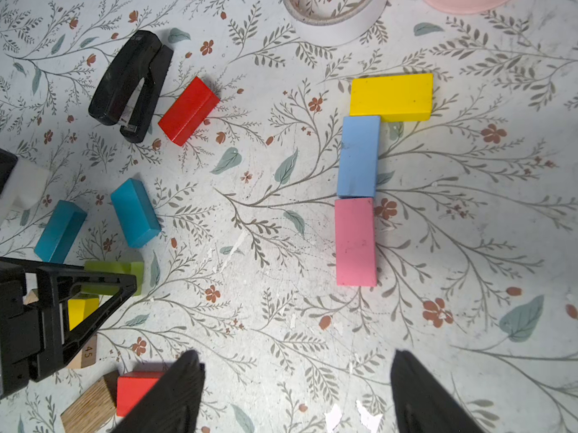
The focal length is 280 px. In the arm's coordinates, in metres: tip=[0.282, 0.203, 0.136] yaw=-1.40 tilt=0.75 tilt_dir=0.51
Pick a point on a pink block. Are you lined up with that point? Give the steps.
Pink block: pixel (356, 241)
Going straight down, the gripper lands at: (350, 317)
Gap right in the image ~ 0.008 m
Gap up in the image ~ 0.052 m
Image right, in the arm's axes = (cos(yaw), sin(yaw)) = (cos(-1.40), sin(-1.40)) = (0.170, -0.985)
Image up, in the arm's axes = (-sin(yaw), cos(yaw)) = (0.985, 0.170)
Move = gap right * image right + gap up * image up = 0.008 * (0.170, -0.985) + 0.052 * (0.985, 0.170) = (0.053, 0.001) m
New position = tip + move = (0.282, 0.203) + (0.053, 0.001) = (0.335, 0.204) m
Length of the move = sqrt(0.053**2 + 0.001**2) = 0.053 m
Lined up (within 0.02 m)? 0.053 >= 0.02, so no
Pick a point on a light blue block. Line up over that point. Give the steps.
Light blue block: pixel (358, 157)
Going straight down, the gripper lands at: (350, 317)
Gap right in the image ~ 0.012 m
Gap up in the image ~ 0.112 m
Image right, in the arm's axes = (cos(yaw), sin(yaw)) = (cos(-1.40), sin(-1.40)) = (0.170, -0.985)
Image up, in the arm's axes = (-sin(yaw), cos(yaw)) = (0.985, 0.170)
Move = gap right * image right + gap up * image up = 0.012 * (0.170, -0.985) + 0.112 * (0.985, 0.170) = (0.112, 0.007) m
New position = tip + move = (0.282, 0.203) + (0.112, 0.007) = (0.394, 0.210) m
Length of the move = sqrt(0.112**2 + 0.007**2) = 0.112 m
Lined up before moving (within 0.02 m)? 0.112 >= 0.02, so no
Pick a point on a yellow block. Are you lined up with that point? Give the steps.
Yellow block: pixel (389, 96)
Going straight down, the gripper lands at: (350, 317)
Gap right in the image ~ 0.038 m
Gap up in the image ~ 0.155 m
Image right, in the arm's axes = (cos(yaw), sin(yaw)) = (cos(-1.40), sin(-1.40)) = (0.170, -0.985)
Image up, in the arm's axes = (-sin(yaw), cos(yaw)) = (0.985, 0.170)
Move = gap right * image right + gap up * image up = 0.038 * (0.170, -0.985) + 0.155 * (0.985, 0.170) = (0.159, -0.011) m
New position = tip + move = (0.282, 0.203) + (0.159, -0.011) = (0.441, 0.192) m
Length of the move = sqrt(0.159**2 + (-0.011)**2) = 0.159 m
Lined up (within 0.02 m)? 0.159 >= 0.02, so no
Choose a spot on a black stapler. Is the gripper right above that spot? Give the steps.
Black stapler: pixel (130, 83)
Going straight down, the gripper lands at: (350, 317)
Gap right in the image ~ -0.202 m
Gap up in the image ~ 0.199 m
Image right, in the arm's axes = (cos(yaw), sin(yaw)) = (cos(-1.40), sin(-1.40)) = (0.170, -0.985)
Image up, in the arm's axes = (-sin(yaw), cos(yaw)) = (0.985, 0.170)
Move = gap right * image right + gap up * image up = -0.202 * (0.170, -0.985) + 0.199 * (0.985, 0.170) = (0.162, 0.233) m
New position = tip + move = (0.282, 0.203) + (0.162, 0.233) = (0.444, 0.436) m
Length of the move = sqrt(0.162**2 + 0.233**2) = 0.284 m
Lined up (within 0.02 m)? 0.284 >= 0.02, so no
